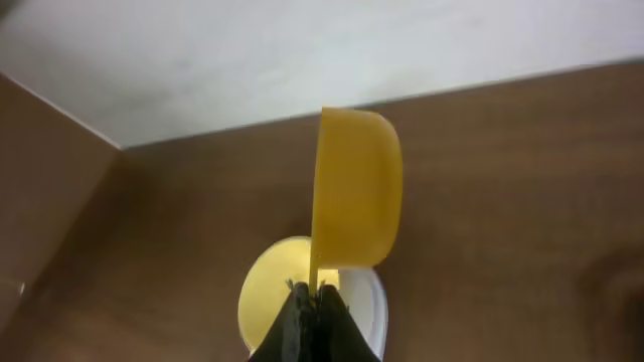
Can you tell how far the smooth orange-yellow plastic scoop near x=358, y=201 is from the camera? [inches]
3.9 inches

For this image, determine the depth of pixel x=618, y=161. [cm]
32.1 centimetres

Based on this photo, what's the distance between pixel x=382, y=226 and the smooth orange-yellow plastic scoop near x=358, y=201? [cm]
1.1 centimetres

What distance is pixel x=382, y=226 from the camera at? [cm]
10.1 centimetres

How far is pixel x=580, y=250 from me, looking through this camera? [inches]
11.7 inches

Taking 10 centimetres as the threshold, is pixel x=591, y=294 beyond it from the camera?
yes

